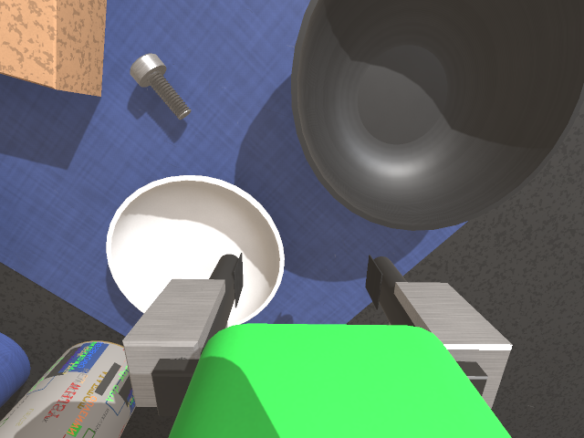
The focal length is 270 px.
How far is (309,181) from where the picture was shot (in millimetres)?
195

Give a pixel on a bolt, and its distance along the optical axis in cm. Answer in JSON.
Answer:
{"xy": [152, 76], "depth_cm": 15.6}

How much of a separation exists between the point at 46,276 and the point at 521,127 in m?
0.343

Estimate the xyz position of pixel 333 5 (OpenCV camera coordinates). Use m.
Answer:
(0.021, -0.107, 0.136)

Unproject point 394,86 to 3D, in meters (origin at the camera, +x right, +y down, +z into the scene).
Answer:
(0.066, -0.085, 0.173)

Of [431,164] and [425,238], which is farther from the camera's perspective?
[425,238]

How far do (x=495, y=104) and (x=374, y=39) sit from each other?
0.086m

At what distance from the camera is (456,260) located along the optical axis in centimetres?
22.5

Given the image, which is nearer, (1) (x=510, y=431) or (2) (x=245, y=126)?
(2) (x=245, y=126)

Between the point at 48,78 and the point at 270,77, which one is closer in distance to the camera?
the point at 48,78

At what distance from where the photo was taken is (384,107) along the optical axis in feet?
0.581

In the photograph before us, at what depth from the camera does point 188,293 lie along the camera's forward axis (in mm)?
101

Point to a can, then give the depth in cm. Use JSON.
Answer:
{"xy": [77, 397], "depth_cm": 18.5}

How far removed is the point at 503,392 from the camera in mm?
280

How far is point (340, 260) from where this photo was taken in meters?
0.217

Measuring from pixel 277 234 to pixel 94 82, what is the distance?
5.59 inches

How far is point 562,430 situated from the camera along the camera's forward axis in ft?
0.999

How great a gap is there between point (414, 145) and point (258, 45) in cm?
12.0

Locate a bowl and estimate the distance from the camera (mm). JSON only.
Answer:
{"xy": [193, 241], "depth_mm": 201}

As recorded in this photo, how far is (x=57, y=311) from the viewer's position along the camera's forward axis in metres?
0.221
